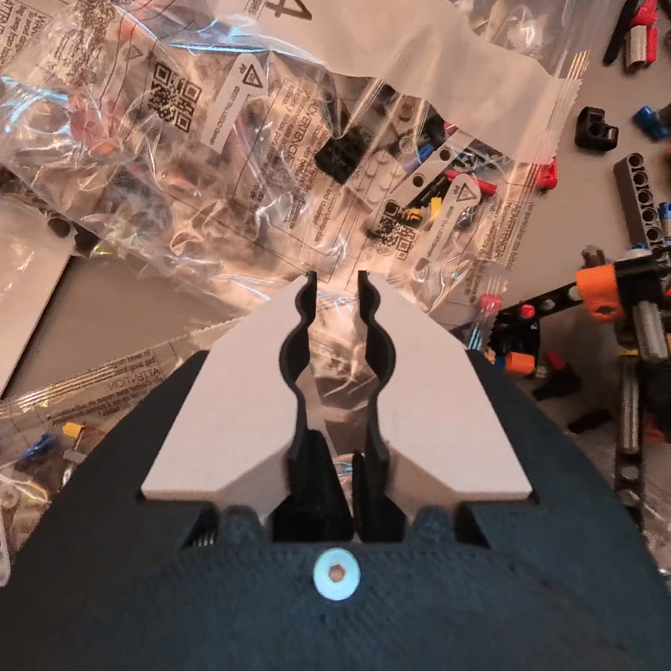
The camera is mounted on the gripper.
> Give me the range from the camera to pixel (388, 226). Report lengths in inches.
about 6.1 inches
> Compare pixel (631, 473) with pixel (304, 199): which one is closer to the camera?
pixel (631, 473)
> Under 10 inches from the camera, pixel (629, 228)?
yes
> Which lies at a shorter distance from the camera: pixel (99, 3) or pixel (340, 601)?
pixel (340, 601)
